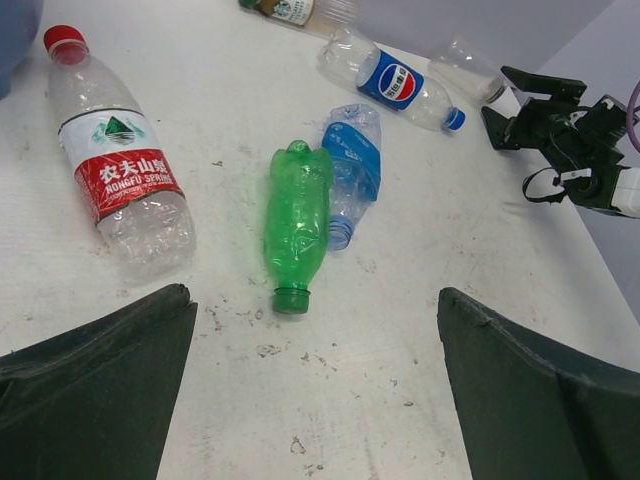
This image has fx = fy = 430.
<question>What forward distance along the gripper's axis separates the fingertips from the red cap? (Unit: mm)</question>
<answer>282 millimetres</answer>
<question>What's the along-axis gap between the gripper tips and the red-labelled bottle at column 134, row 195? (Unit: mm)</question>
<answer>147 millimetres</answer>
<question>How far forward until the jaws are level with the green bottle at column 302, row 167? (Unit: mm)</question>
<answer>228 millimetres</answer>
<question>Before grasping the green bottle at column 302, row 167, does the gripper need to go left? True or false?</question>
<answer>true</answer>
